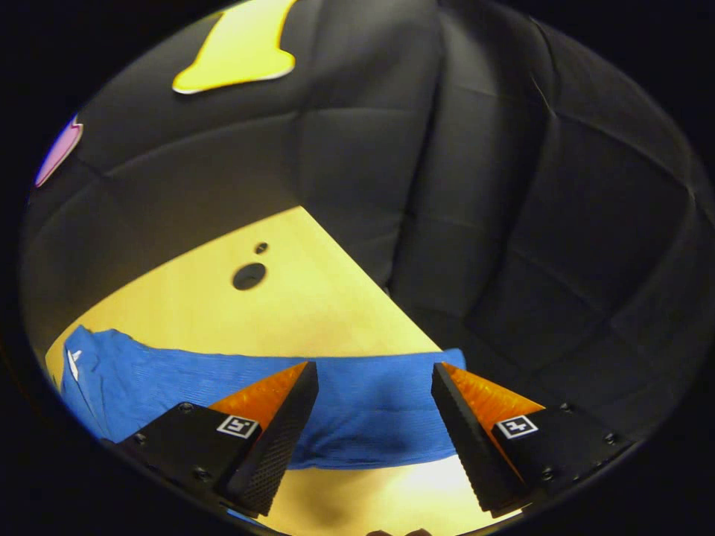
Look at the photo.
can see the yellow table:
Yes.
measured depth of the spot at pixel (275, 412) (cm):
8.2
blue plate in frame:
No.
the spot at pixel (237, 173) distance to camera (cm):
32.6
